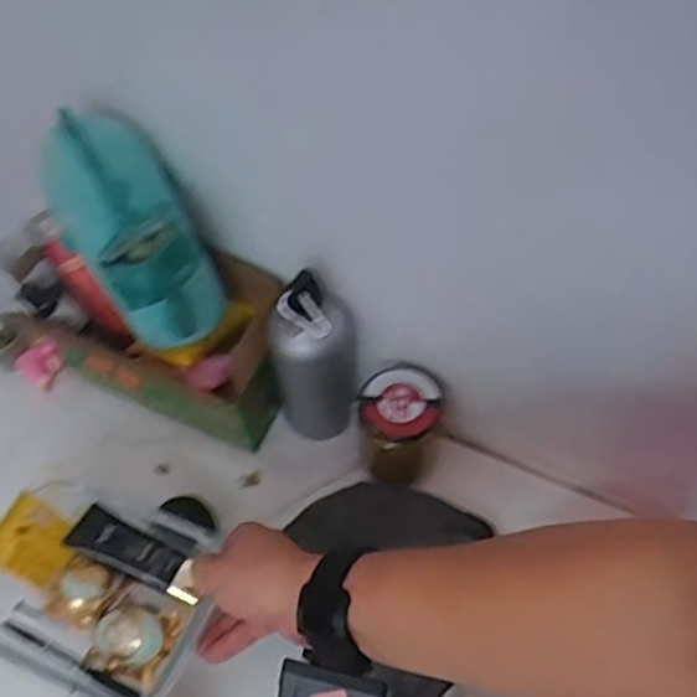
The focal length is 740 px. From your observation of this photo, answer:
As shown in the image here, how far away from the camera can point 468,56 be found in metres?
0.69

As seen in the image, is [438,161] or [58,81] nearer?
[438,161]

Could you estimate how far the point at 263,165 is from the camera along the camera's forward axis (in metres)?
1.03

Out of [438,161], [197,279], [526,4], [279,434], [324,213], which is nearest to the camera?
[526,4]

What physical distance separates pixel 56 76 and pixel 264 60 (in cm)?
33.8

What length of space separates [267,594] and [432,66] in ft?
1.73

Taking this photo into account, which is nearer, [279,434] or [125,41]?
[279,434]

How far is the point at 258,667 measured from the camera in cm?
65.6

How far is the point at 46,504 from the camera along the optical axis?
24.26 inches

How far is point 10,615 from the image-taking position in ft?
1.99

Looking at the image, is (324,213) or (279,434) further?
(324,213)

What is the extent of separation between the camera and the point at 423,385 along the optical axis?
66.3cm

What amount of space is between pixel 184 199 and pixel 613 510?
19.79 inches

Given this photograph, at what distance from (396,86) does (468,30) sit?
0.507 feet

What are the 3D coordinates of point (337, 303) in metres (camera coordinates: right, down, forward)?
(-0.009, -0.040, 0.662)

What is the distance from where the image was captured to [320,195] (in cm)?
102.1

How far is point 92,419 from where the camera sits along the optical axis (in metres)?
0.78

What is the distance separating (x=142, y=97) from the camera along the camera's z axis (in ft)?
3.42

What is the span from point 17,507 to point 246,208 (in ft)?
2.02

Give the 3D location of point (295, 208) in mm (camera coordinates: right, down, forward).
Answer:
(-76, -201, 1069)

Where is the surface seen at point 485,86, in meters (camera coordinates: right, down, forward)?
(0.130, -0.249, 0.703)

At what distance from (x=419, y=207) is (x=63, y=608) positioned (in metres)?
0.61

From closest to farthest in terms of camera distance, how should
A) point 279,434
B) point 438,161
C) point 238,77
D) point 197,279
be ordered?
point 197,279
point 279,434
point 438,161
point 238,77
